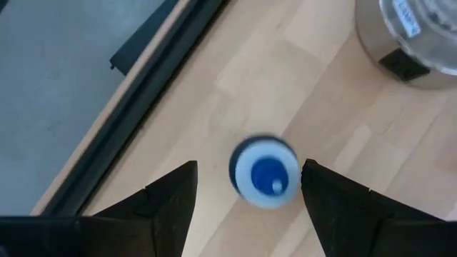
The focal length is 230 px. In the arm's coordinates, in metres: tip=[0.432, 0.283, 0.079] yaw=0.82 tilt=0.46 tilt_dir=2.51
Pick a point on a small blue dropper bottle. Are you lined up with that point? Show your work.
Small blue dropper bottle: at (264, 173)
Going straight down, the gripper lands at: (251, 171)
Gap right in the image ≈ 0.004 m
Gap up in the image ≈ 0.000 m
Image right, in the arm's axes = (cos(yaw), sin(yaw)) = (cos(0.82), sin(0.82)) = (0.682, 0.731)
Image up, in the arm's axes = (-sin(yaw), cos(yaw)) = (-0.731, 0.682)
Move = gap right * image right + gap up * image up = 0.004 * (0.682, 0.731) + 0.000 * (-0.731, 0.682) = (0.003, 0.003) m
New position = tip + move = (0.432, 0.283) + (0.003, 0.003) = (0.435, 0.286) m
Distance to move = sqrt(0.003^2 + 0.003^2) = 0.004 m
Lined up (within 0.02 m)? 0.004 < 0.02, so yes
